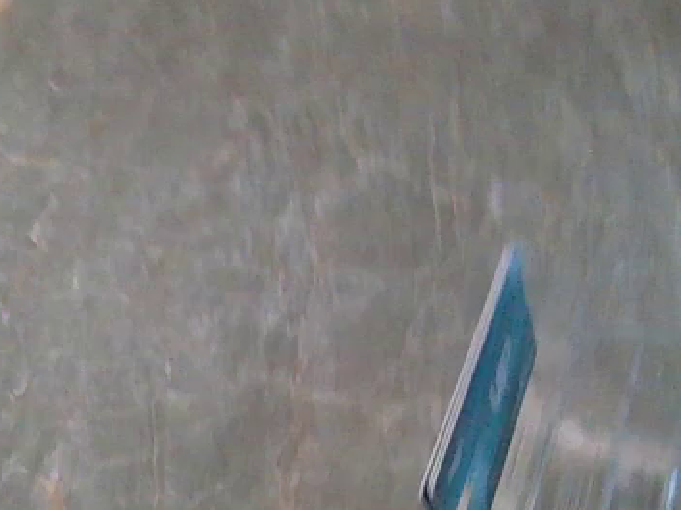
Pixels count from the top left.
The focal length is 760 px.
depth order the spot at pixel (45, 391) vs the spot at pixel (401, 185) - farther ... spot at pixel (401, 185)
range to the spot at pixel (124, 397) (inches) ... 13
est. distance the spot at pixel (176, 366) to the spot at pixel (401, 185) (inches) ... 6
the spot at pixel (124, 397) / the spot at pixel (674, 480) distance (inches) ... 9
